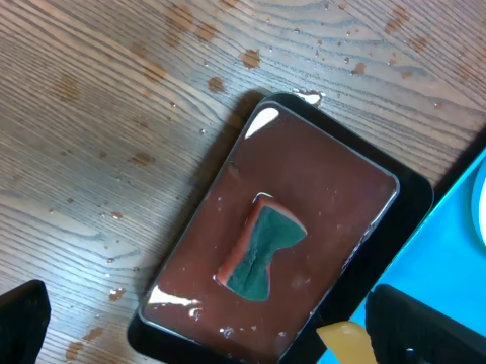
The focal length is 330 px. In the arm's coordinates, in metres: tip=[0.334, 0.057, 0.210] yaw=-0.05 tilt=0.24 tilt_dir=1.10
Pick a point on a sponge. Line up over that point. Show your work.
Sponge: at (273, 232)
Where the gripper would land: (184, 164)
Offset right in the image ≈ 0.085 m
Offset up in the image ≈ -0.066 m
Image right, in the arm's axes = (cos(yaw), sin(yaw)) = (cos(-0.05), sin(-0.05)) = (0.999, -0.050)
Image up, in the arm's axes = (-sin(yaw), cos(yaw)) = (0.050, 0.999)
Move = offset right · image right + offset up · image up = 0.085 · (0.999, -0.050) + (-0.066) · (0.050, 0.999) = (0.082, -0.070) m
Goal = tip + move = (0.334, 0.057) + (0.082, -0.070) = (0.416, -0.013) m
Distance to move = √(0.082² + (-0.070)²) = 0.108 m
Lined up before moving (within 0.02 m)? 0.108 ≥ 0.02, so no
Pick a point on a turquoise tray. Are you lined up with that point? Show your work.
Turquoise tray: at (444, 271)
Where the gripper would land: (184, 164)
Offset right in the image ≈ 0.283 m
Offset up in the image ≈ -0.121 m
Image right, in the arm's axes = (cos(yaw), sin(yaw)) = (cos(-0.05), sin(-0.05)) = (0.999, -0.050)
Image up, in the arm's axes = (-sin(yaw), cos(yaw)) = (0.050, 0.999)
Move = offset right · image right + offset up · image up = 0.283 · (0.999, -0.050) + (-0.121) · (0.050, 0.999) = (0.277, -0.135) m
Goal = tip + move = (0.334, 0.057) + (0.277, -0.135) = (0.611, -0.078) m
Distance to move = √(0.277² + (-0.135)²) = 0.308 m
Lined up (within 0.02 m)? 0.308 ≥ 0.02, so no
